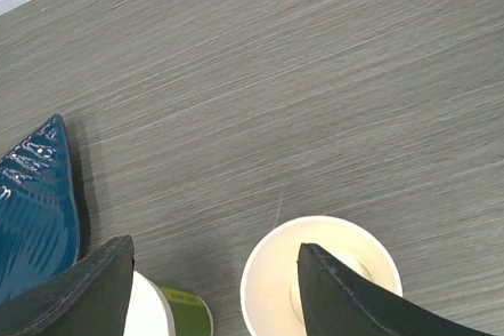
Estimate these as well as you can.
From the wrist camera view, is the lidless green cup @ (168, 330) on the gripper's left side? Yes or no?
Yes.
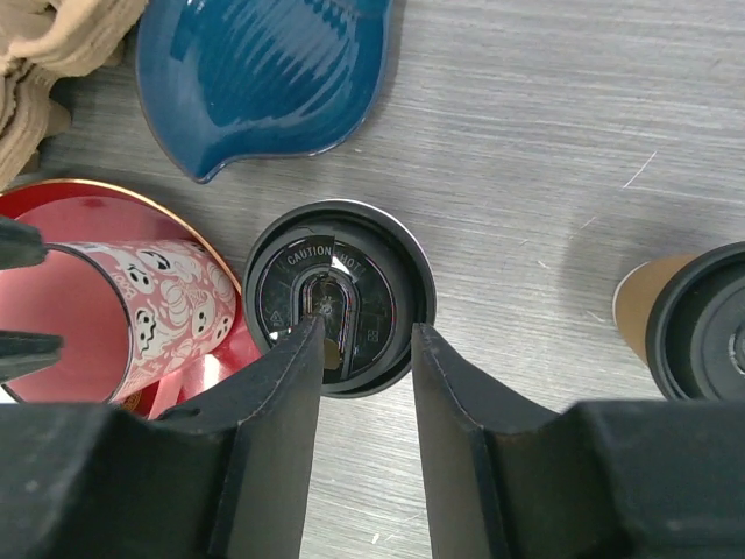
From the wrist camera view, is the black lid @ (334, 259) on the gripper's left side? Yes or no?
Yes.
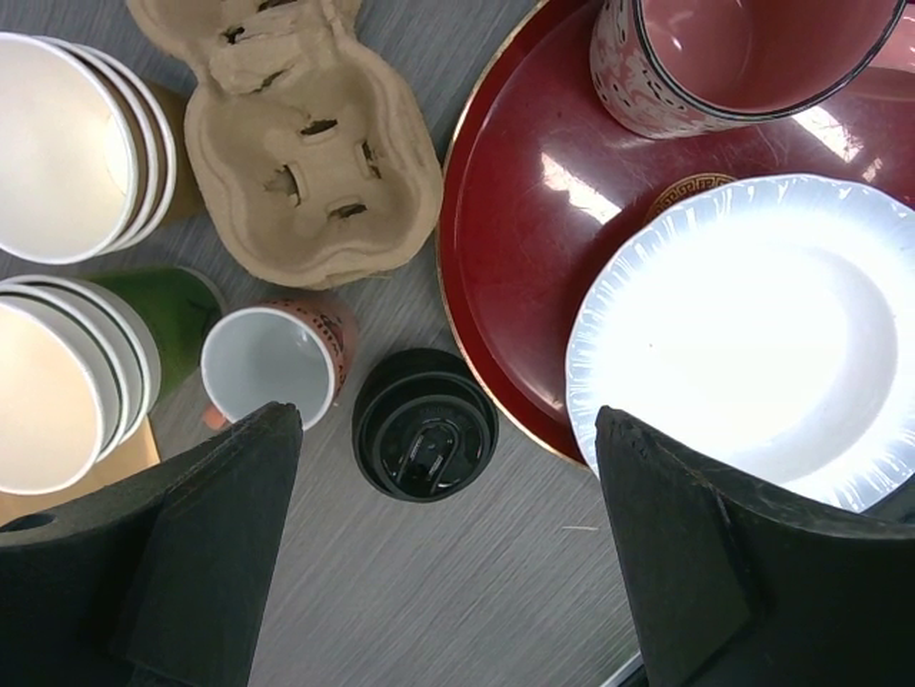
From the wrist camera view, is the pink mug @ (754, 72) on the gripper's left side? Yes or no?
No.
